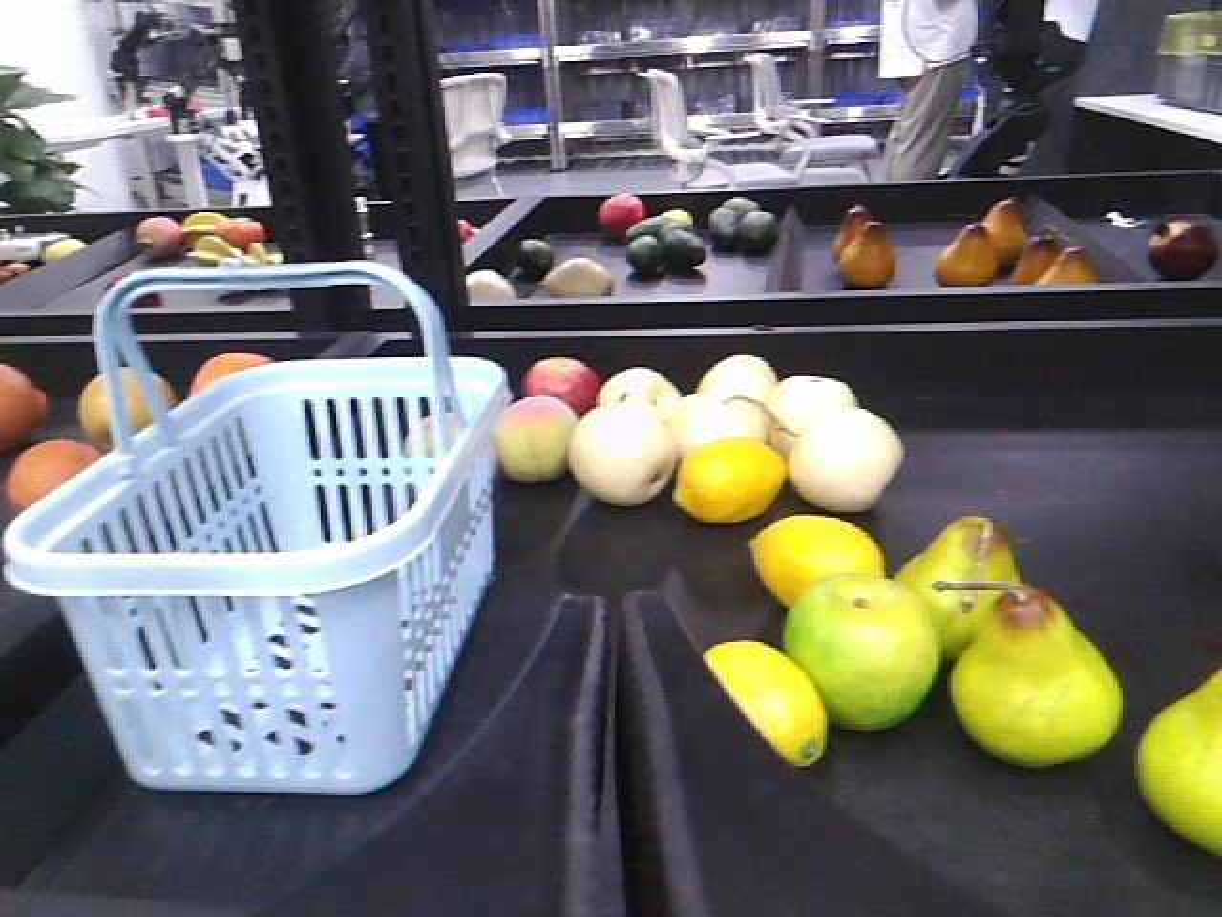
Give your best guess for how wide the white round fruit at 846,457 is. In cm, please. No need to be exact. 7 cm
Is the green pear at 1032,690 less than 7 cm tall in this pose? No
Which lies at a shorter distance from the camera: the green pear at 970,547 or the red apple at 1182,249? The green pear
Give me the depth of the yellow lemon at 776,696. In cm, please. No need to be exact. 47 cm
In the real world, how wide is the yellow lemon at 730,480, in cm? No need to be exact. 8 cm
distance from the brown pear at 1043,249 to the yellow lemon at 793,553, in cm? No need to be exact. 74 cm
